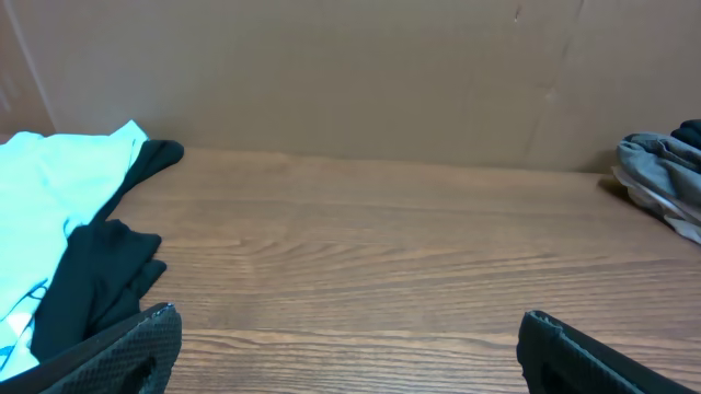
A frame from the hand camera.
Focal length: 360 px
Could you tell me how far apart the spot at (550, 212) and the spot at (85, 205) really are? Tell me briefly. Roughly 0.595 metres in a straight line.
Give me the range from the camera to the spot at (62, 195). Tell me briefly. 0.381 metres, roughly.
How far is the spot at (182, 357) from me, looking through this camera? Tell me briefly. It's 0.265 metres away.
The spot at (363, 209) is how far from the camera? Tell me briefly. The depth is 0.475 metres.
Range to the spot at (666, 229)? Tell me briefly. Around 0.508 metres.
